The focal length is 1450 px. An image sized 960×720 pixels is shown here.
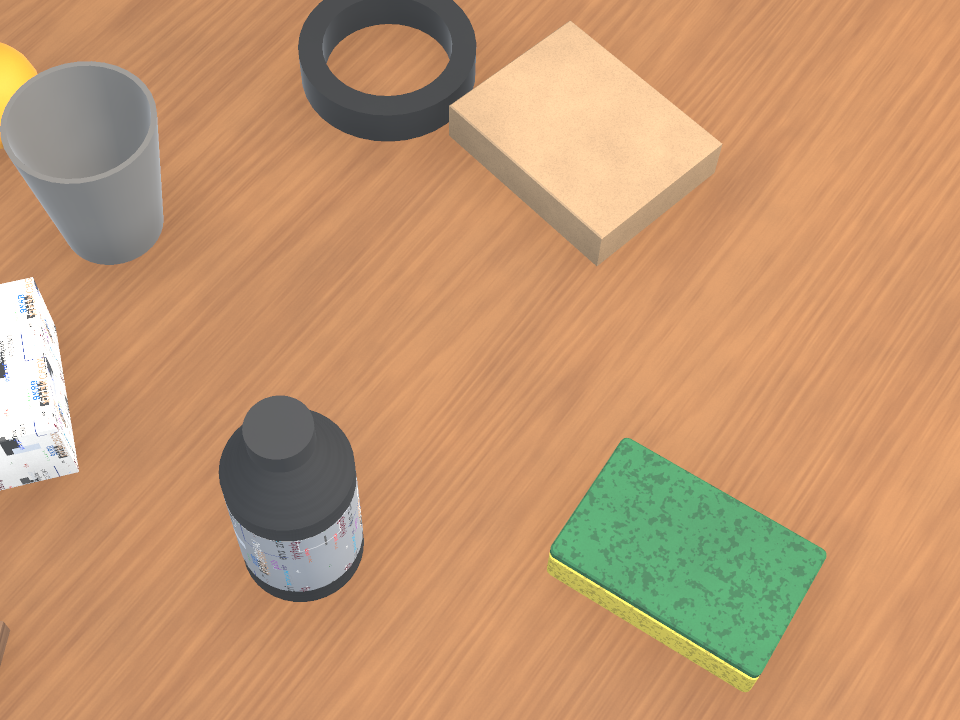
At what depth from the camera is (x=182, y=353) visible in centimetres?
77.1

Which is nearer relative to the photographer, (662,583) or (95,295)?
(662,583)

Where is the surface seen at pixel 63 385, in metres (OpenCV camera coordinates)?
(-0.216, 0.013, 0.752)

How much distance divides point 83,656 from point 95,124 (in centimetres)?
28.4

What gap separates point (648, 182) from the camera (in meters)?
0.798

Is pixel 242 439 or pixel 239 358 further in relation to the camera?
pixel 239 358

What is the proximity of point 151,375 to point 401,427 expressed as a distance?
136 mm

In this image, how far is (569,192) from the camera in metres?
0.793

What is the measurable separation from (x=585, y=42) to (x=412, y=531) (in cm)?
31.2

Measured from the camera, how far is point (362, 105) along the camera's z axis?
0.825 meters

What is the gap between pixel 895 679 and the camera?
0.694m

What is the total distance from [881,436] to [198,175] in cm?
40.5

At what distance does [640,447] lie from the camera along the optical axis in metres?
0.717

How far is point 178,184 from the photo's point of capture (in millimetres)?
824

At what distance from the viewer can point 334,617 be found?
2.301ft

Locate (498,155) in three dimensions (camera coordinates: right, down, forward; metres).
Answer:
(0.010, -0.115, 0.812)

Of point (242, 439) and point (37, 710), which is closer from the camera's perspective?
point (242, 439)

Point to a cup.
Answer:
(89, 141)
